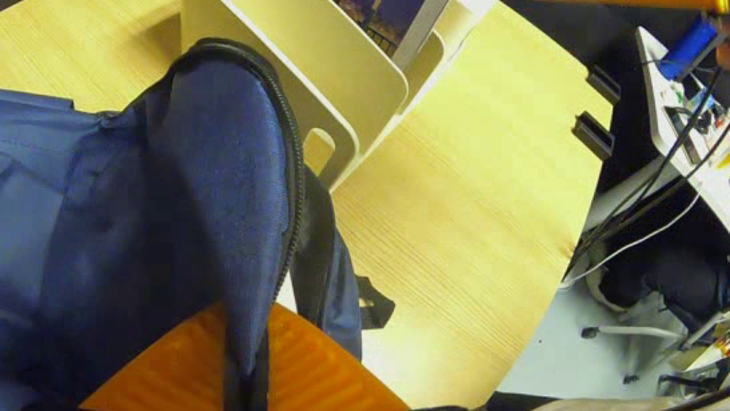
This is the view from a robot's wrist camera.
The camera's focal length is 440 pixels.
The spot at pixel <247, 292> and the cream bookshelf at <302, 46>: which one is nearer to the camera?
spot at pixel <247, 292>
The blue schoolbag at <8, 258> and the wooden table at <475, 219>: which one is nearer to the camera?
blue schoolbag
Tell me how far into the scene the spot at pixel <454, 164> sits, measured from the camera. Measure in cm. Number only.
52.2
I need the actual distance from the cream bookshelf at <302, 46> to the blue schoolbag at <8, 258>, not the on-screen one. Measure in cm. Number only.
34.1
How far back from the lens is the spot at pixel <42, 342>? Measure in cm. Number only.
22.0
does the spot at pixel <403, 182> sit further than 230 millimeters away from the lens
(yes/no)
yes
